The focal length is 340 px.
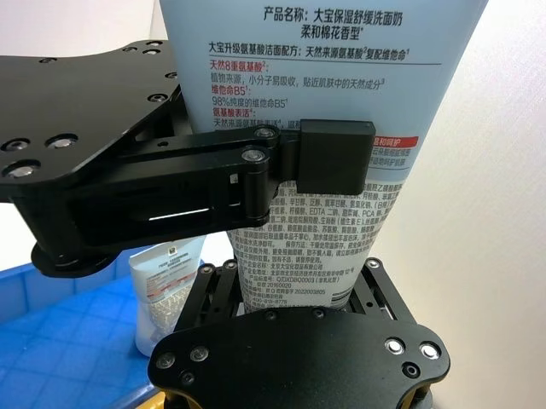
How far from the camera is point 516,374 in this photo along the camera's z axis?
35.4 centimetres

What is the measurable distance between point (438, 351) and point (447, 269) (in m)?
0.313

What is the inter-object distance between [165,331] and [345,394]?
9.80 inches

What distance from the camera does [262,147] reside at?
0.288 ft

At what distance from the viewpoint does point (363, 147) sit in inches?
3.53

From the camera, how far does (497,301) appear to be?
355 millimetres

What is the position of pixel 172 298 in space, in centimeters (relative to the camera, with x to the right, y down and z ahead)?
(-8.9, 8.4, 29.4)

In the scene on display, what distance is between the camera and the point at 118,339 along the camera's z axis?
1.169 feet

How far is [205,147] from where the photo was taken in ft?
0.281

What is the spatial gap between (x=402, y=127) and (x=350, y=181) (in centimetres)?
2.1

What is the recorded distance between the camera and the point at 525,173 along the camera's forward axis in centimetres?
31.6

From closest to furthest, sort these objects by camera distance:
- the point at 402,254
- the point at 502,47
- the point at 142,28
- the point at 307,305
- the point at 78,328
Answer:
the point at 307,305 < the point at 502,47 < the point at 78,328 < the point at 402,254 < the point at 142,28

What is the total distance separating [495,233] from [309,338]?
0.317 m

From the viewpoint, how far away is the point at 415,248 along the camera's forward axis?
41.5cm

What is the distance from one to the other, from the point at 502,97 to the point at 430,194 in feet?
0.396

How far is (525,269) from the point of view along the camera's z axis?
1.084 feet

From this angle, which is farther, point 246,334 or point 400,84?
point 246,334

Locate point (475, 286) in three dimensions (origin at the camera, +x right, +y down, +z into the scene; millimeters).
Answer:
(224, 93, 369)

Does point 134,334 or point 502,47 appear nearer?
point 502,47

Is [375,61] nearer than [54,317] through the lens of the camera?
Yes

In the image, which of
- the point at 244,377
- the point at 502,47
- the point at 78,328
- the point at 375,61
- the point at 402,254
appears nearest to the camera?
the point at 375,61

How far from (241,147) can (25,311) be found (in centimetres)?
37.5

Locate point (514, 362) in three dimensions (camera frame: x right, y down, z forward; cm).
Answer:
(25.6, 17.0, 35.4)
